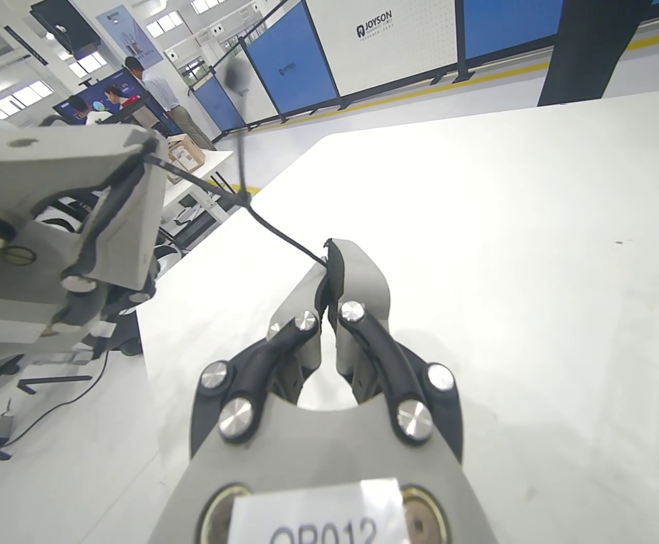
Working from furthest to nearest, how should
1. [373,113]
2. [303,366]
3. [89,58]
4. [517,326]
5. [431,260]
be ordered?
1. [89,58]
2. [373,113]
3. [431,260]
4. [517,326]
5. [303,366]

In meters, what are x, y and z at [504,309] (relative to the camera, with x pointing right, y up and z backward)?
(0.129, -0.037, -0.176)

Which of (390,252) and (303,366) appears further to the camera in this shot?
(390,252)

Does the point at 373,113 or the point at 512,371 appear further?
the point at 373,113

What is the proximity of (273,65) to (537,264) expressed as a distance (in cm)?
379.2

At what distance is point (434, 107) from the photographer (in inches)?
68.65

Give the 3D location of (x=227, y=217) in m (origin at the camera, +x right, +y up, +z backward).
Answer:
(-0.649, 0.261, -1.410)

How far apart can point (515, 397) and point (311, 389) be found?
5.66 inches

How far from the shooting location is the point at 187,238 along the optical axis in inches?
84.20

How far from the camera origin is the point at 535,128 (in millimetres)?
285

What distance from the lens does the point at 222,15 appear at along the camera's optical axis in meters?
3.730

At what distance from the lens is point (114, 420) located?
1340 millimetres

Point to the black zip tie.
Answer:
[280,233]

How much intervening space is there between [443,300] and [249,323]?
0.216 metres

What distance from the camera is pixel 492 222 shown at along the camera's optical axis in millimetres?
228

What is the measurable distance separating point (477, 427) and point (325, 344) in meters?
0.125

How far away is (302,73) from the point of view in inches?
108.08

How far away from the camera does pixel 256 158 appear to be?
289.7 cm
